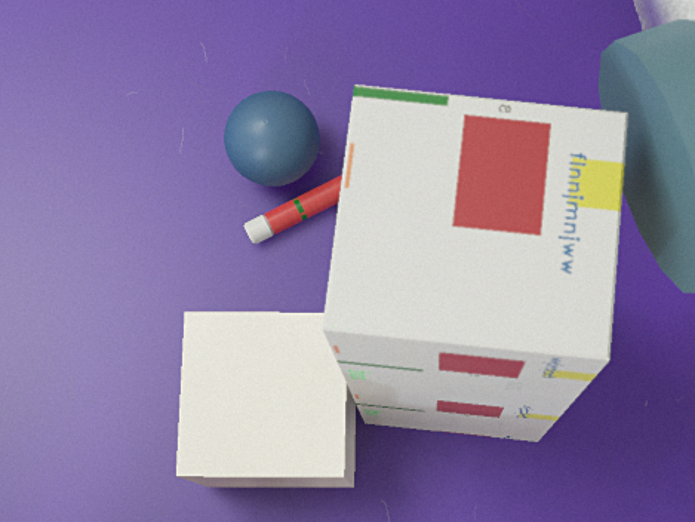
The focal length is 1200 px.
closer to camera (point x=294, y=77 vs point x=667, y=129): point x=667, y=129
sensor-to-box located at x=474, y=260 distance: 30 centimetres
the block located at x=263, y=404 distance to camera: 44 centimetres
